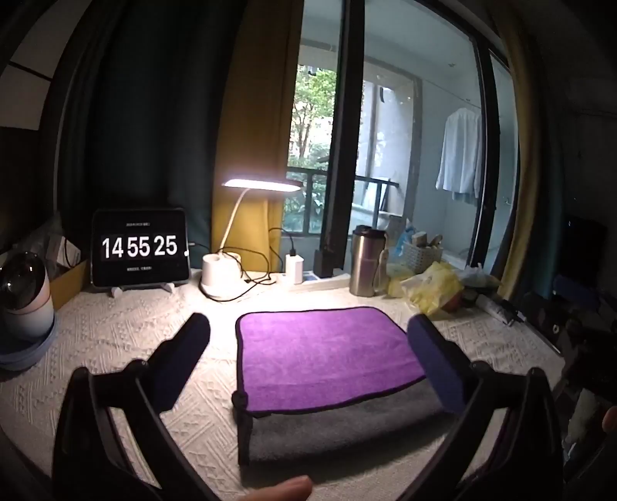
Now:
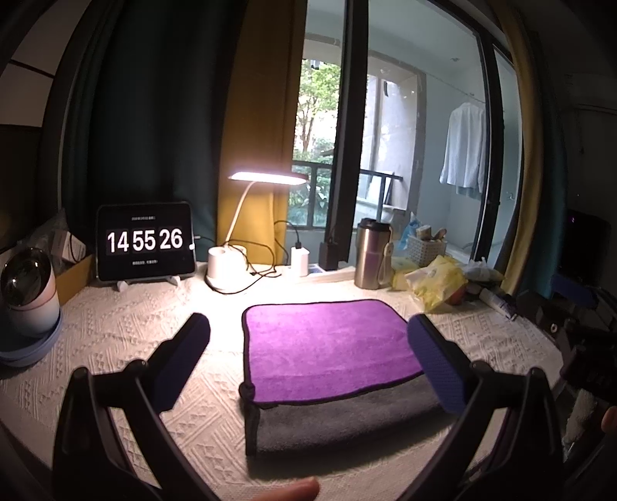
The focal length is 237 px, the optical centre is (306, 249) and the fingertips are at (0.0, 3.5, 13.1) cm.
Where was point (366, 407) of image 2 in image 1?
[361, 416]
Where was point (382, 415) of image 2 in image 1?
[377, 424]
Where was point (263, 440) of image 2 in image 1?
[256, 449]
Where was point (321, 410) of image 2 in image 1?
[315, 419]
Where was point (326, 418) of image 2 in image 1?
[320, 427]
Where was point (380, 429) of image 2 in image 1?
[375, 439]
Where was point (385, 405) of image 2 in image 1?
[380, 414]
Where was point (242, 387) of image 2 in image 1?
[235, 396]
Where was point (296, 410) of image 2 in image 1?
[289, 419]
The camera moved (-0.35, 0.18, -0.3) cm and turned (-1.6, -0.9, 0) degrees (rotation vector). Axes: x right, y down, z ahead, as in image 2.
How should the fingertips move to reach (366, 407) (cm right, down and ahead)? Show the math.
Same point in image 1: (361, 416)
Lens distortion: too large to triangulate
Depth by eye ≈ 21.9 cm
Right of the camera ≈ 6.9 cm
Down from the camera ≈ 18.1 cm
Offset = (right, down, depth) - fingertips = (6.9, 18.1, 21.9) - (0.0, 3.5, 13.1) = (6.9, 14.6, 8.8) cm
Between the fingers? no
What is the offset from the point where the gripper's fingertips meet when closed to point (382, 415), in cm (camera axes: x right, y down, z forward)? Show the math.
Same point in image 1: (377, 424)
Lens distortion: too large to triangulate
Depth by eye ≈ 20.2 cm
Right of the camera ≈ 8.4 cm
Down from the camera ≈ 18.1 cm
Offset = (right, down, depth) - fingertips = (8.4, 18.1, 20.2) - (0.0, 3.5, 13.1) = (8.4, 14.6, 7.1) cm
Between the fingers? no
